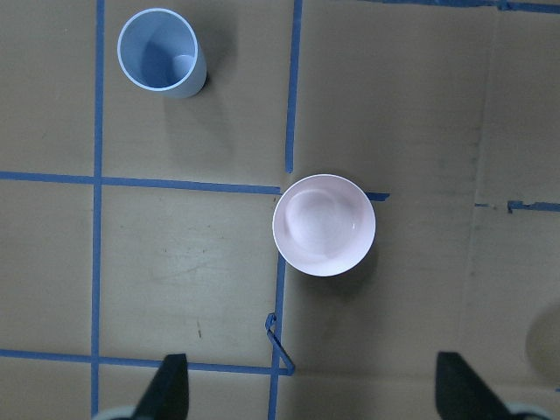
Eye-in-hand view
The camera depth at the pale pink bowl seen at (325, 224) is 51.1 cm.
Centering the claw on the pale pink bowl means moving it 4.1 cm to the right and 0.4 cm up.
